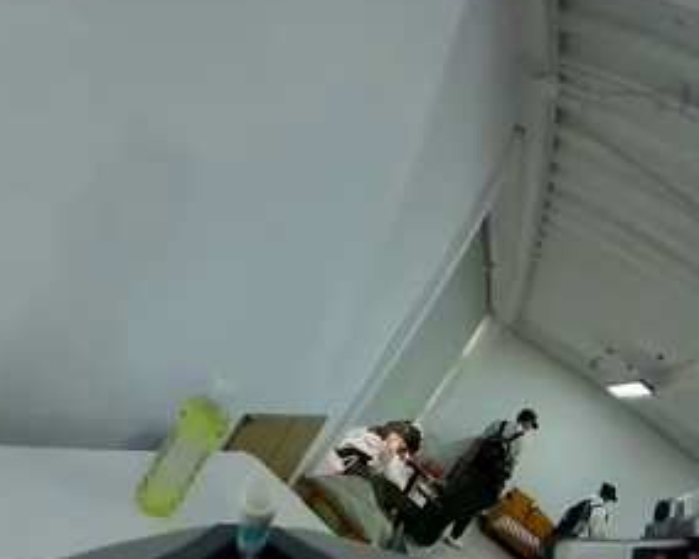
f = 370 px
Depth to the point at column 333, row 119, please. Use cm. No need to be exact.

76 cm

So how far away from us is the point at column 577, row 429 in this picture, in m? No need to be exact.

5.00 m

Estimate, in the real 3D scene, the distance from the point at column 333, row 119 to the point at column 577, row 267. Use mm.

3247 mm

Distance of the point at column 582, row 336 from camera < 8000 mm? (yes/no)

yes

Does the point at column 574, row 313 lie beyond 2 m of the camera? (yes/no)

yes

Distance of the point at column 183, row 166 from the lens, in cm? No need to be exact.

52 cm

